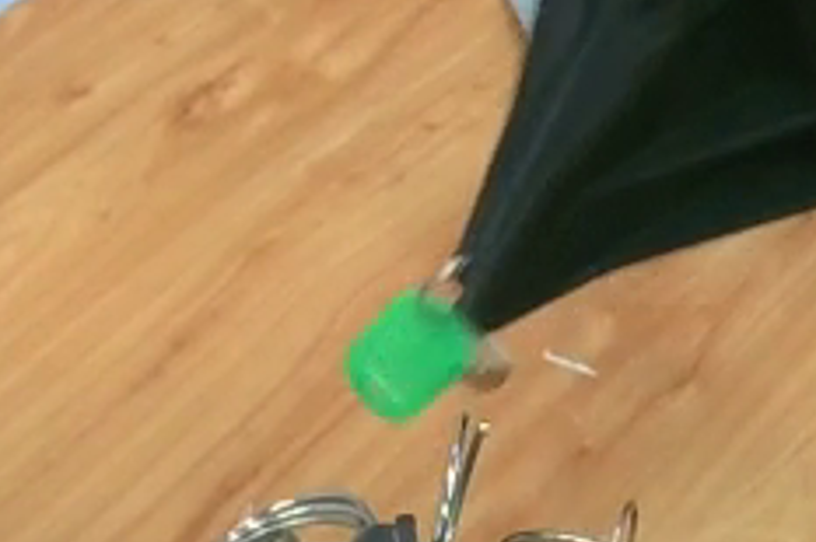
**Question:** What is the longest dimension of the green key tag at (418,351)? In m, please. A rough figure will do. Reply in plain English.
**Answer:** Lengthwise, the green key tag at (418,351) comes in at around 0.03 metres.

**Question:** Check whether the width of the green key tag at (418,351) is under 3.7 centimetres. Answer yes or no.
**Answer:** yes

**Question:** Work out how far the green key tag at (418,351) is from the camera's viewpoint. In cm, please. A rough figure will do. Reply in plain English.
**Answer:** The estimated depth of the green key tag at (418,351) from the camera is 28 centimetres.

